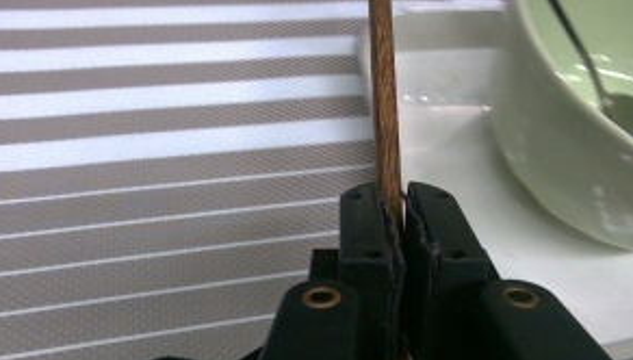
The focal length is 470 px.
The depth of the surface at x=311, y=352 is 2.4 inches.
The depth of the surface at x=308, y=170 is 6.9 inches.
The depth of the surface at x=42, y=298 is 5.6 inches.
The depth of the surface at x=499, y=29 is 8.3 inches.
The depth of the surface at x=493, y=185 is 6.9 inches.
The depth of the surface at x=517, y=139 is 5.6 inches.
